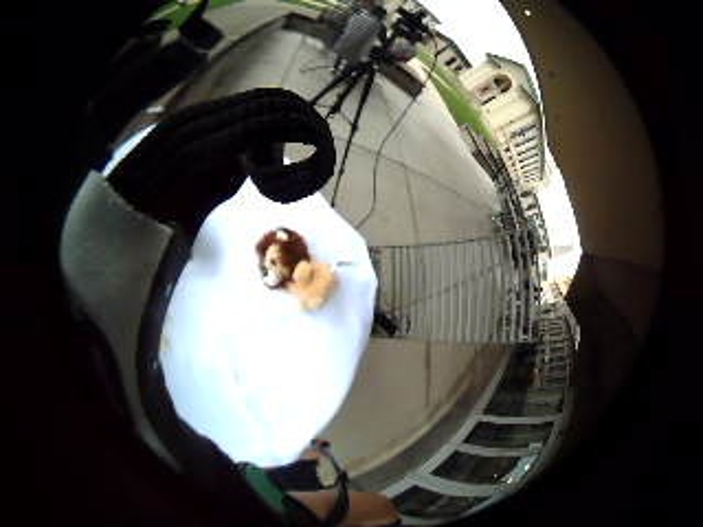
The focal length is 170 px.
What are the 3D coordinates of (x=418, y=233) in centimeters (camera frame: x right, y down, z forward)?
(71.5, -23.2, 185.2)

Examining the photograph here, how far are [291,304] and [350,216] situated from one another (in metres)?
1.191

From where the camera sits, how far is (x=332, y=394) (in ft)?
0.937

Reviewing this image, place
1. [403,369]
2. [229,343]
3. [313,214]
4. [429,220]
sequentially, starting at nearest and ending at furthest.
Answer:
[229,343]
[313,214]
[403,369]
[429,220]

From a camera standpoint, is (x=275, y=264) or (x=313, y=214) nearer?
(x=275, y=264)

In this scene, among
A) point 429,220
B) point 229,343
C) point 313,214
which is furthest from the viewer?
point 429,220

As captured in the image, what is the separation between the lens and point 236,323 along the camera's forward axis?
0.234 m

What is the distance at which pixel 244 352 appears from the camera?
0.749ft

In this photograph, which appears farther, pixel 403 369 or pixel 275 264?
pixel 403 369

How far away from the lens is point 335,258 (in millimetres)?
368

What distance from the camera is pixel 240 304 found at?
24.6cm

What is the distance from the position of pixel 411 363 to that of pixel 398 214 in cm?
158.0

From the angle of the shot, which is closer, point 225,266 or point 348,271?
point 225,266

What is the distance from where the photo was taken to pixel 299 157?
1215mm

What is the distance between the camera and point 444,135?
322.4 cm

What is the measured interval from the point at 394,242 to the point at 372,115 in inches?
74.83

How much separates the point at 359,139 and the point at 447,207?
1.658m

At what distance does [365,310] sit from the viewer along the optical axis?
15.12 inches

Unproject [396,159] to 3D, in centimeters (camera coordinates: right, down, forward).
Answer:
(52.1, -124.7, 196.7)

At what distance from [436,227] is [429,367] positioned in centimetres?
174.4

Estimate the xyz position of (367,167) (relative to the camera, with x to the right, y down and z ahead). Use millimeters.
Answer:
(118, -913, 1639)

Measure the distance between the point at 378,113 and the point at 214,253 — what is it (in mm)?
2848

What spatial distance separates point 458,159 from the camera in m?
3.206
